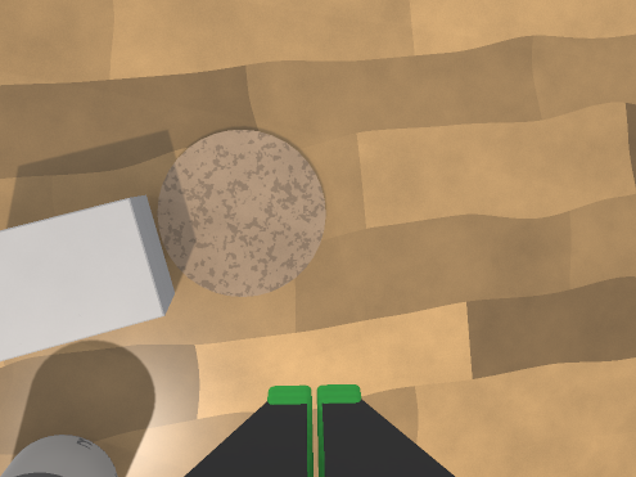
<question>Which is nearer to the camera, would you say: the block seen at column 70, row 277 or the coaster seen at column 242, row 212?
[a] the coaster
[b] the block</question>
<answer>b</answer>
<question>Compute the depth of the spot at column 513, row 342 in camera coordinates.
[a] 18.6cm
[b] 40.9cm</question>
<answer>b</answer>
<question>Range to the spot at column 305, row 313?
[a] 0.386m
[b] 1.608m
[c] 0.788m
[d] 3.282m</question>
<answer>a</answer>
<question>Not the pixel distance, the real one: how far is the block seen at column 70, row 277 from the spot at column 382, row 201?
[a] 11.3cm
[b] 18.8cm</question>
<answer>b</answer>
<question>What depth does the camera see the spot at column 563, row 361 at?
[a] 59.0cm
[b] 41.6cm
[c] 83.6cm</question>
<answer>b</answer>
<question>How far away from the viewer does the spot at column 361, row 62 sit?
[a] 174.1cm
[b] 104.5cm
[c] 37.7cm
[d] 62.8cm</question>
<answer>c</answer>
